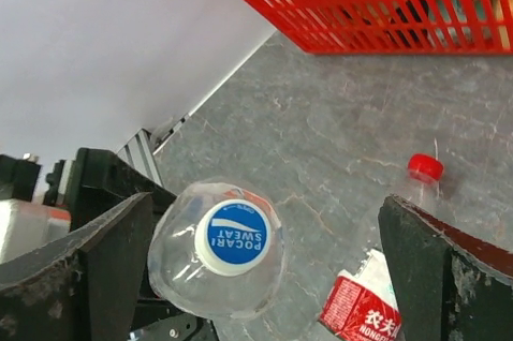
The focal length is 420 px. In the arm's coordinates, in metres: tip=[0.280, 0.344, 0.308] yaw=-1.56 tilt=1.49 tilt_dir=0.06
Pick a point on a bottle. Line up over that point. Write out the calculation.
Bottle: at (216, 263)
Going straight down, the gripper lands at: (455, 335)
Offset right in the image ≈ -0.033 m
Offset up in the image ≈ -0.010 m (measured parallel to the ground, though from here the point appears above the landing spot)
Image right, in the arm's axes = (cos(yaw), sin(yaw)) = (cos(-1.56), sin(-1.56)) = (0.011, -1.000)
Image up, in the arm's axes = (-sin(yaw), cos(yaw)) = (1.000, 0.011)
Move = offset right × image right + offset up × image up = -0.033 × (0.011, -1.000) + (-0.010) × (1.000, 0.011) = (-0.010, 0.033) m
Target = tip + move = (0.280, 0.344) + (-0.010, 0.033) = (0.270, 0.377) m
Length of the move = √((-0.010)² + 0.033²) = 0.034 m
Lined up already (within 0.02 m)? 0.034 ≥ 0.02, so no
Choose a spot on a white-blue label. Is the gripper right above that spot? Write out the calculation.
White-blue label: at (237, 231)
Going straight down, the gripper lands at: (455, 335)
Offset right in the image ≈ -0.024 m
Offset up in the image ≈ 0.002 m
Image right, in the arm's axes = (cos(yaw), sin(yaw)) = (cos(-1.56), sin(-1.56)) = (0.011, -1.000)
Image up, in the arm's axes = (-sin(yaw), cos(yaw)) = (1.000, 0.011)
Move = offset right × image right + offset up × image up = -0.024 × (0.011, -1.000) + 0.002 × (1.000, 0.011) = (0.002, 0.024) m
Target = tip + move = (0.280, 0.344) + (0.002, 0.024) = (0.282, 0.368) m
Length of the move = √(0.002² + 0.024²) = 0.024 m
Lined up (within 0.02 m)? 0.024 ≥ 0.02, so no
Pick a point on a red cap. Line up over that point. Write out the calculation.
Red cap: at (421, 164)
Going straight down, the gripper lands at: (455, 335)
Offset right in the image ≈ 0.015 m (measured parallel to the ground, though from here the point appears left of the landing spot)
Offset up in the image ≈ 0.141 m
Image right, in the arm's axes = (cos(yaw), sin(yaw)) = (cos(-1.56), sin(-1.56)) = (0.011, -1.000)
Image up, in the arm's axes = (-sin(yaw), cos(yaw)) = (1.000, 0.011)
Move = offset right × image right + offset up × image up = 0.015 × (0.011, -1.000) + 0.141 × (1.000, 0.011) = (0.141, -0.013) m
Target = tip + move = (0.280, 0.344) + (0.141, -0.013) = (0.421, 0.331) m
Length of the move = √(0.141² + (-0.013)²) = 0.142 m
Lined up already (within 0.02 m)? 0.142 ≥ 0.02, so no
